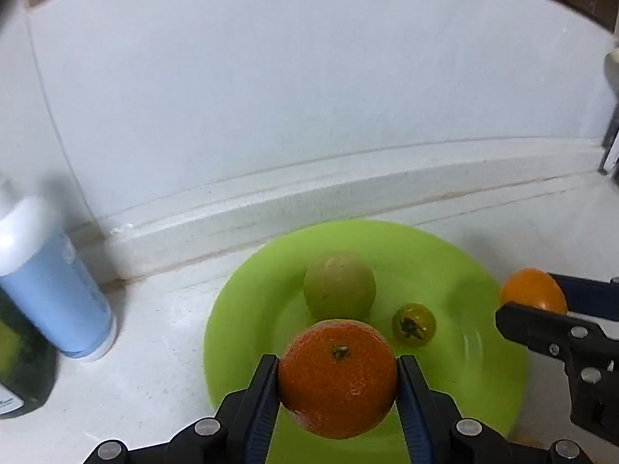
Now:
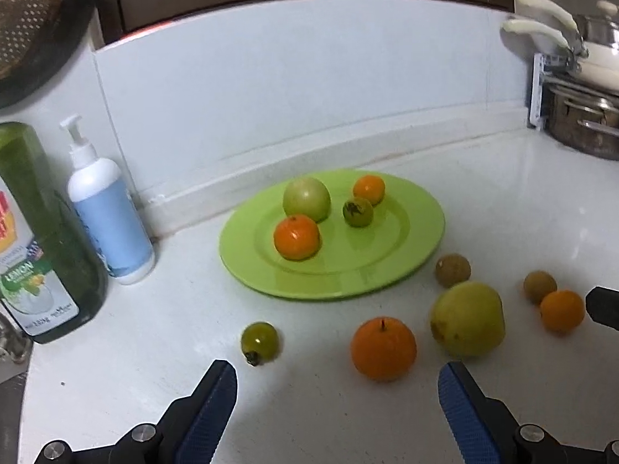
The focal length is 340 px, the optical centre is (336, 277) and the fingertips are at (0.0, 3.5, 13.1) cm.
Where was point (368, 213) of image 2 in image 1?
[429, 332]
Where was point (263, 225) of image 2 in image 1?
[275, 302]
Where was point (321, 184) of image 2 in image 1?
[363, 267]
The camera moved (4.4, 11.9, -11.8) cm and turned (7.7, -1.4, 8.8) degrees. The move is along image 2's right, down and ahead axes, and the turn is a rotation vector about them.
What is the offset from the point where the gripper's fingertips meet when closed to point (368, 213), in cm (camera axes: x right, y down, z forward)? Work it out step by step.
Match in image 1: (429, 332)
Lens distortion: small
Corrected for the turn = (429, 332) rotated by (-7.7, 1.4, -8.8) degrees = (452, 364)
Disparity in y = 364 − 213 = 151 px
Pixels from centre = 364 − 277 = 87 px
Depth = (focal length × move down − pixels from centre × move ahead) / disparity = (340 × 11.9 − 87 × (-11.8)) / 151 = (4046 − (-1026.6)) / 151 = 5072.6 / 151 = 33.6 cm
Right of the camera = (x − centre x) × depth / focal length = (368 − 336) × 33.6 / 340 = 3.2 cm
Down from the camera = (y − centre y) × depth / focal length = (213 − 277) × 33.6 / 340 = -6.3 cm
From the fingertips = (right, down, depth) − fingertips = (3.2, -6.3, 33.6) − (0.0, 3.5, 13.1) = (3.2, -9.8, 20.5) cm
Between the fingers? no
